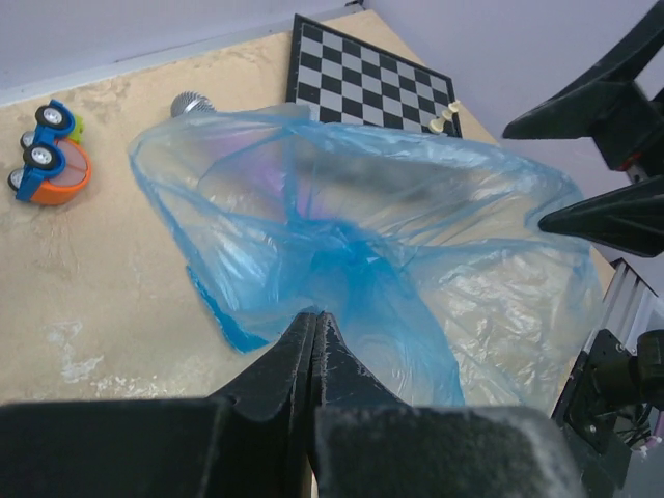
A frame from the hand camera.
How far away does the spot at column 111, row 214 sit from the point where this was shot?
Roughly 0.421 metres

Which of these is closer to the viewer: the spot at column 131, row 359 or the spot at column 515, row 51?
The spot at column 131, row 359

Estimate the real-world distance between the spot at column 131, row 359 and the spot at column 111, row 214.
Roughly 0.155 metres

